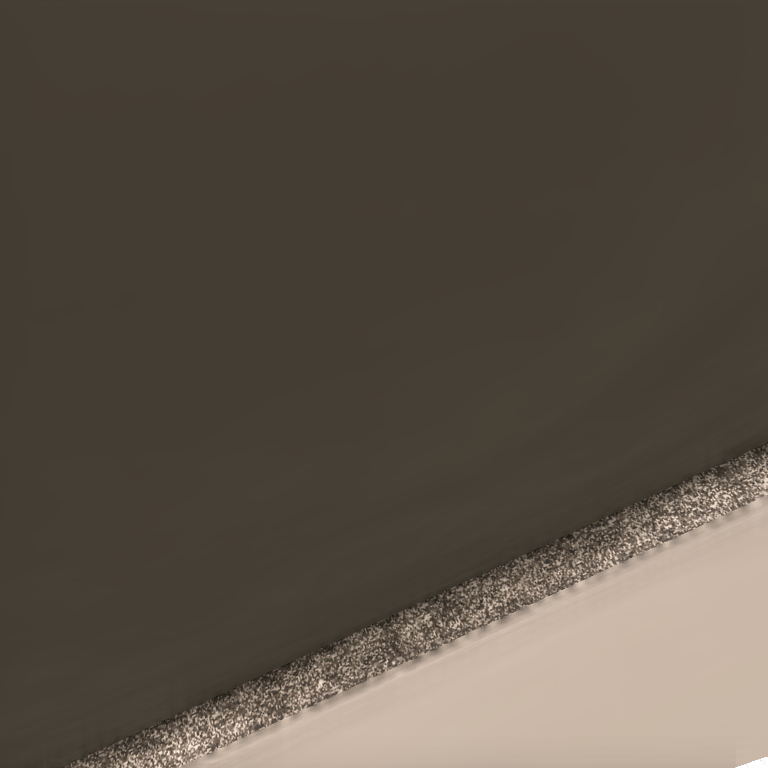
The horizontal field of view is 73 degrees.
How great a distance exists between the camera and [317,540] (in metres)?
0.46

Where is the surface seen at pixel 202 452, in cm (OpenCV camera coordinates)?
(-8.5, 3.2, 24.4)

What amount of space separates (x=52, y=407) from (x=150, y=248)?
7.7 centimetres

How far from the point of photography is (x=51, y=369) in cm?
16.2

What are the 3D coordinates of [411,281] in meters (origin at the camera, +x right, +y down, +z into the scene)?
(0.010, -0.038, 0.195)

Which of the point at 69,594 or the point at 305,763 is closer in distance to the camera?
the point at 305,763

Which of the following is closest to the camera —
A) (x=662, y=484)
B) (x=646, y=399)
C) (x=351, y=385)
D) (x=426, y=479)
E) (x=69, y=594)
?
(x=351, y=385)

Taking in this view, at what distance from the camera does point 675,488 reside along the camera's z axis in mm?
1463

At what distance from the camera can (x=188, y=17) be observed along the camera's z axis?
9.9 cm

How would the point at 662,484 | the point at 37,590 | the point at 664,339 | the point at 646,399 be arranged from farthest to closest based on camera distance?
the point at 662,484, the point at 646,399, the point at 664,339, the point at 37,590

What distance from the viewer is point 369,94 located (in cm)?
12.6

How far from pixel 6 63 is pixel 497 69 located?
0.353ft

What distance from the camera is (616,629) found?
0.180 ft

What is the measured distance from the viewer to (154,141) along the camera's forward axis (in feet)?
0.38

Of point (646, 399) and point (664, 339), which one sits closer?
point (664, 339)

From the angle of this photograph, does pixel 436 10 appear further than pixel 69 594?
No

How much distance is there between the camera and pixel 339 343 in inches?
8.33

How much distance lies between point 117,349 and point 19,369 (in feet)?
0.09

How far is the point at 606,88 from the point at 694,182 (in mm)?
86

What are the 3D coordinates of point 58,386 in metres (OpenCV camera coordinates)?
(-0.105, 0.001, 0.169)

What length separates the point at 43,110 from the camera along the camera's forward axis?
0.336 ft

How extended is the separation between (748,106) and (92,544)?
1.166ft

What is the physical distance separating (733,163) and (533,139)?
0.11m
